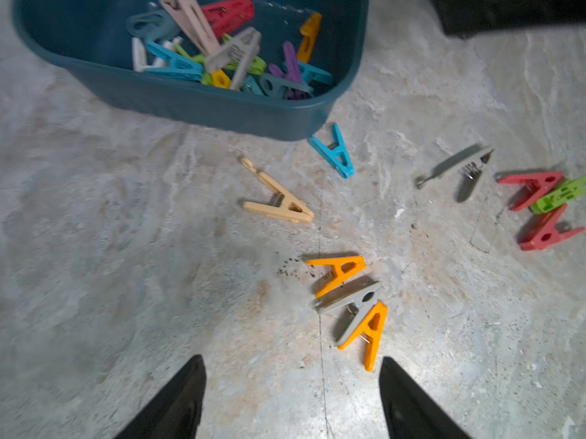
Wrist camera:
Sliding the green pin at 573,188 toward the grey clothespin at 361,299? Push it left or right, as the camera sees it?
left
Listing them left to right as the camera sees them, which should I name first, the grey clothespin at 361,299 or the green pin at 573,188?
the grey clothespin
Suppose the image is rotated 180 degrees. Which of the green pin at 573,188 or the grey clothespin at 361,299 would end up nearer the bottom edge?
the green pin
